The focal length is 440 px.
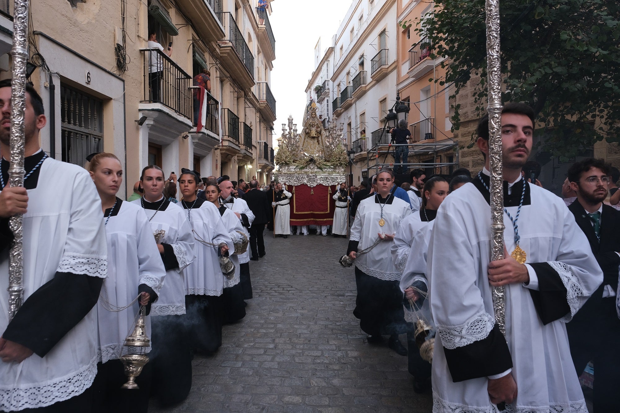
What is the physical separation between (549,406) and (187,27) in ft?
42.4

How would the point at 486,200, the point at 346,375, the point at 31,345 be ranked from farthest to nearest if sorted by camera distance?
the point at 346,375 → the point at 486,200 → the point at 31,345

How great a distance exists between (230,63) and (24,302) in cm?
1658

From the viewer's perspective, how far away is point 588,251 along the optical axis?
1.98 metres

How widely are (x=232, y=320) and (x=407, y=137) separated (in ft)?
30.6

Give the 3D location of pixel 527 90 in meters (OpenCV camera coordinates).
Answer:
(2.67, -1.43, 5.43)

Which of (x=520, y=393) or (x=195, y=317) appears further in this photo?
(x=195, y=317)

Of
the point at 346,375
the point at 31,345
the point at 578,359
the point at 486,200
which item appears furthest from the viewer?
the point at 346,375

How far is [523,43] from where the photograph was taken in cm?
568

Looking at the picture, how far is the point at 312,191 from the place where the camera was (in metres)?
16.0

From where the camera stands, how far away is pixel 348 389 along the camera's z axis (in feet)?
11.9

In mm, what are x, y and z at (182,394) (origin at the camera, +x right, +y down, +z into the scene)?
(-974, 1439, 3371)

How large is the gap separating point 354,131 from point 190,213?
85.6ft

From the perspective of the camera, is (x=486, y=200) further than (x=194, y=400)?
No

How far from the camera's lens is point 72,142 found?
23.1 ft

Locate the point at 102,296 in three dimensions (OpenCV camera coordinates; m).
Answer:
(-1.21, 0.52, 2.58)

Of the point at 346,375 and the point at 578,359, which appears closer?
the point at 578,359

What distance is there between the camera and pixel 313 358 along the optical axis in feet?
14.0

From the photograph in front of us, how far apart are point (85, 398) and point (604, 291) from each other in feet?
10.0

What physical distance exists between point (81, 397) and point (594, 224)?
3169 millimetres

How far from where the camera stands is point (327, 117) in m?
38.8

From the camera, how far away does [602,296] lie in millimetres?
2873

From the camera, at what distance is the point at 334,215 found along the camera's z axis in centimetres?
1573
